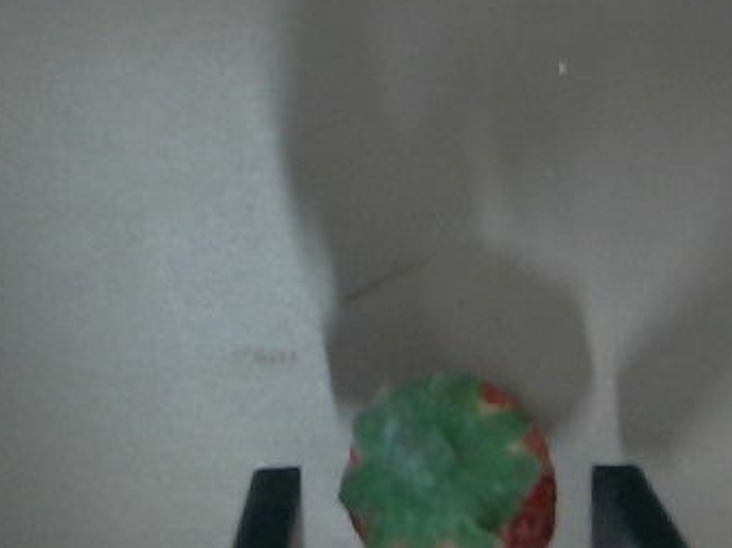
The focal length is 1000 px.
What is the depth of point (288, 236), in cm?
15.8
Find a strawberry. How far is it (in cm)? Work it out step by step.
Location: (445, 490)
Edge pixels: (359, 533), (542, 441)
Span in the image = √((542 - 359)² + (533 - 441)²) = 205 px
Actual span ≈ 3.0 cm
Distance from the camera = focal length · actual span / span in the image = 1000 · 3.0 / 205 = 14.6 cm
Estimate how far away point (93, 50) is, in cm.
15.2
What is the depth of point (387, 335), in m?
0.16
